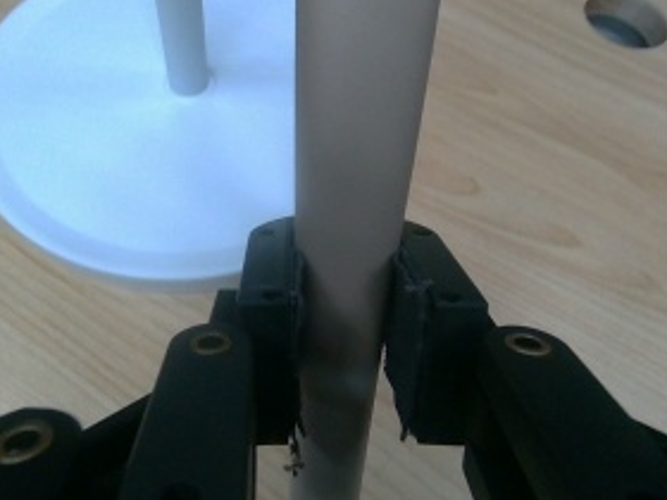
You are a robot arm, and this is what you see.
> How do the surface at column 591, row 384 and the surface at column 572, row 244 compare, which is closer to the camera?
the surface at column 591, row 384
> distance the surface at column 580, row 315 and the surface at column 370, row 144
7 inches
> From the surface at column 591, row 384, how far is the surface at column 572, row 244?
8 inches
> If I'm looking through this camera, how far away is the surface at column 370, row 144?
3 inches
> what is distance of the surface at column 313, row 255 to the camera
3 inches
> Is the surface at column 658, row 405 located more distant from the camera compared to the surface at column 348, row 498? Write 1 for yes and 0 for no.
1
